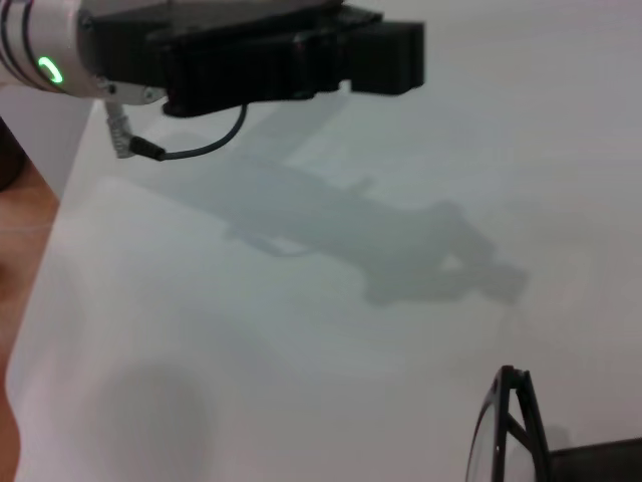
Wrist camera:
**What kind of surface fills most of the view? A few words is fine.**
a plain white tabletop

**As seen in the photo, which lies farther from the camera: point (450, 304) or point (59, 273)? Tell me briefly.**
Probably point (59, 273).

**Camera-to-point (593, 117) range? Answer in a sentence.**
It's 16.2in away.

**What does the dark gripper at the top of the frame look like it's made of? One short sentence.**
It looks like black plastic or dark-coated metal.

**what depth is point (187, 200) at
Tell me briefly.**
Close to 16.1in.

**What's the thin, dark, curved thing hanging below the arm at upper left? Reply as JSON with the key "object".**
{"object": "cable"}

